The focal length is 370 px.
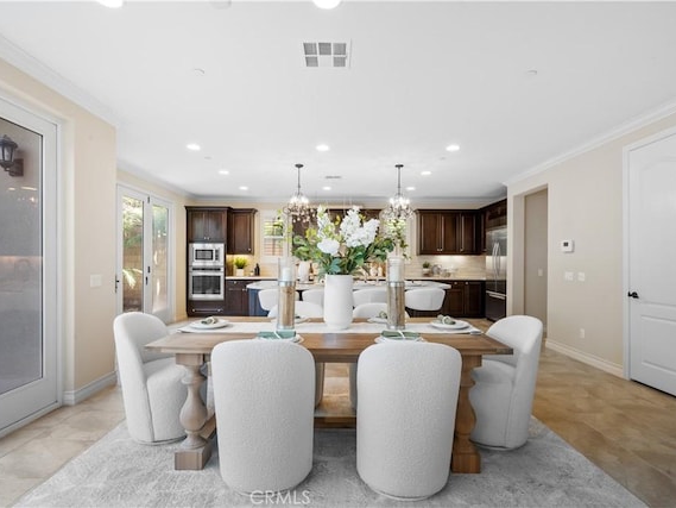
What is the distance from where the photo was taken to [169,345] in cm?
203

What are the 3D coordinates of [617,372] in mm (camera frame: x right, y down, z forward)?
(2996, 1275, 3979)

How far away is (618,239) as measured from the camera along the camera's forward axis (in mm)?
3985

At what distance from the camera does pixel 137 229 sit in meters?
6.19

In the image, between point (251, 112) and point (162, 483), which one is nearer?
point (162, 483)

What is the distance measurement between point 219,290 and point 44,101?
5368 mm

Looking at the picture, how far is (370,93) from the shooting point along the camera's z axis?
315 cm

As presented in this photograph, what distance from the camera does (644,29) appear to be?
7.37 feet

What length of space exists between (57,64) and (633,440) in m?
4.88

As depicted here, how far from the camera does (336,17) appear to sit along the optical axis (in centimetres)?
217

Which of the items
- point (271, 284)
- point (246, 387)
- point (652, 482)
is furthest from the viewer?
point (271, 284)

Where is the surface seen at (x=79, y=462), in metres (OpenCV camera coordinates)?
(-1.54, 1.23, 2.19)

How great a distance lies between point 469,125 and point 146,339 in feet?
11.7

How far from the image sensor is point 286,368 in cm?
176

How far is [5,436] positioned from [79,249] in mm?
1441

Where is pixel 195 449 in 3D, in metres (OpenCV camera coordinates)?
(-0.82, 1.12, 2.13)

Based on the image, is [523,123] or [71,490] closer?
[71,490]

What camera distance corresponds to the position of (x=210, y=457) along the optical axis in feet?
7.32

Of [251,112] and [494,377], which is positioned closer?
[494,377]

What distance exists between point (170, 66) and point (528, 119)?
3281 mm

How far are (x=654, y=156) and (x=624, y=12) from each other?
2.08 metres

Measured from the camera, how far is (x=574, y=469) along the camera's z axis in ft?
7.10

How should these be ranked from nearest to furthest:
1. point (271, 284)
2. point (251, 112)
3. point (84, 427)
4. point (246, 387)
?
point (246, 387) < point (84, 427) < point (251, 112) < point (271, 284)
